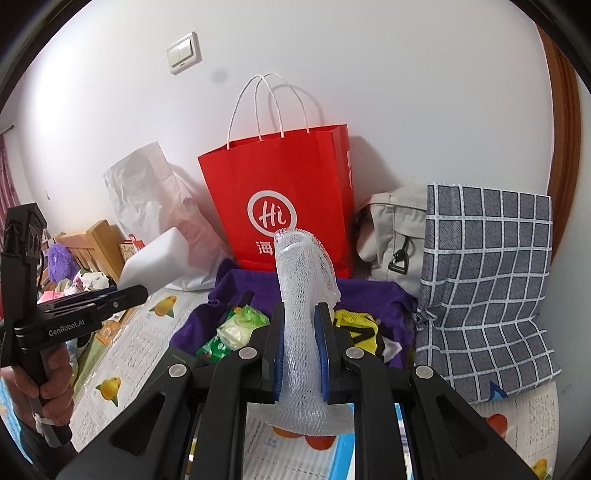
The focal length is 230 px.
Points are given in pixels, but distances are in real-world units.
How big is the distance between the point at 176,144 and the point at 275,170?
33.6 centimetres

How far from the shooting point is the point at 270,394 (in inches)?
2.47

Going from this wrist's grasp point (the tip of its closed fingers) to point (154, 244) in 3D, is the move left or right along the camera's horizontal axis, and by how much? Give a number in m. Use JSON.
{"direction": "left", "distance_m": 0.145}

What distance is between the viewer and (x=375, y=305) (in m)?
0.348

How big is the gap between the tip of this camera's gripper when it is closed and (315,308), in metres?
0.019

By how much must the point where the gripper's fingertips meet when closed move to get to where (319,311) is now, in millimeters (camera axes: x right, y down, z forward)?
(8, -7, -22)

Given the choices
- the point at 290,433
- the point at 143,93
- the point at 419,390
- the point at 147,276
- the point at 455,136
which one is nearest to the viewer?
the point at 419,390

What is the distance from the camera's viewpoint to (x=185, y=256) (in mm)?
198

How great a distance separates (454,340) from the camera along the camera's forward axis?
26.0cm

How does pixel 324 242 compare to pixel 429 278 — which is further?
pixel 324 242

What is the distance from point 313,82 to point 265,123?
123 millimetres

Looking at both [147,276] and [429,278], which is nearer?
[147,276]

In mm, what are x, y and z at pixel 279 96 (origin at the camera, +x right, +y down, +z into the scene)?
(-37, -286, 349)

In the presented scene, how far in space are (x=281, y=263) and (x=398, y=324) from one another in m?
0.226

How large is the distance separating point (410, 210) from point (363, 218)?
11.3 cm

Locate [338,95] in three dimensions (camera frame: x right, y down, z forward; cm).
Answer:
(6.6, -27.1, 32.6)

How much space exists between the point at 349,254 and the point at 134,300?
32.3 centimetres

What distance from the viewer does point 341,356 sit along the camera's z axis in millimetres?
77

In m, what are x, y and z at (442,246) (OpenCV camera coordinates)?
(0.179, -0.006, 0.246)

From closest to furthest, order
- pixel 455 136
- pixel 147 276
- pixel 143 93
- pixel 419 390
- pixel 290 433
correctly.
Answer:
pixel 419 390 → pixel 147 276 → pixel 290 433 → pixel 455 136 → pixel 143 93

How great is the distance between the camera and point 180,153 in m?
0.467

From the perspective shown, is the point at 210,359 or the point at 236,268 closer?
the point at 210,359

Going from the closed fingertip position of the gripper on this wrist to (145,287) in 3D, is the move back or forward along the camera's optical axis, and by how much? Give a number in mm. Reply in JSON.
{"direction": "forward", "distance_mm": 51}

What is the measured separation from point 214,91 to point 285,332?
48.2cm

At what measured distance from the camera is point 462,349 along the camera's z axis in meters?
0.243

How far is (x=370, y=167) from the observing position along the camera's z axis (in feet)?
1.279

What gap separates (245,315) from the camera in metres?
0.361
